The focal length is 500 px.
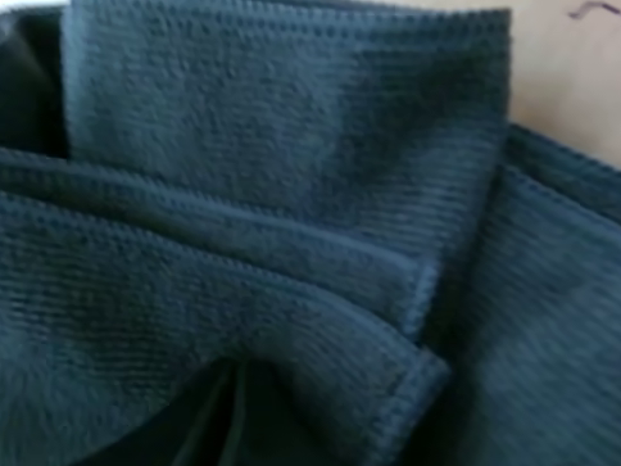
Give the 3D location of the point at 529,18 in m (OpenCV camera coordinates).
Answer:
(0.050, -0.049, 0.116)

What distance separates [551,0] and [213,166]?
0.084 meters

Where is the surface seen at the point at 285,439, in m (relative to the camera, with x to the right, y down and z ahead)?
(-0.004, 0.032, 0.077)

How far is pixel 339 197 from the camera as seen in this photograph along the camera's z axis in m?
0.104

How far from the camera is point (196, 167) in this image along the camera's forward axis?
0.104 m

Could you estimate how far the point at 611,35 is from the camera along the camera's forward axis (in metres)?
0.106

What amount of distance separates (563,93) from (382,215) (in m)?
0.048

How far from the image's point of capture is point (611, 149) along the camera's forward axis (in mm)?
103

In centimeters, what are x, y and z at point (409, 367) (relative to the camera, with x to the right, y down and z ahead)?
(2.0, 2.7, 9.9)

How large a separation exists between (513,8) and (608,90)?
30 millimetres

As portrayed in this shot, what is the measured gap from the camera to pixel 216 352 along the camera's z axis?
0.111 m

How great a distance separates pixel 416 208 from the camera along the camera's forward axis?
103 millimetres

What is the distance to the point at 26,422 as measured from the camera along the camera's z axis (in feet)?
0.362

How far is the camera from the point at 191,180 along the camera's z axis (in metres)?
0.104

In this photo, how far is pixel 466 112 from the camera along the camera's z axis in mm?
97
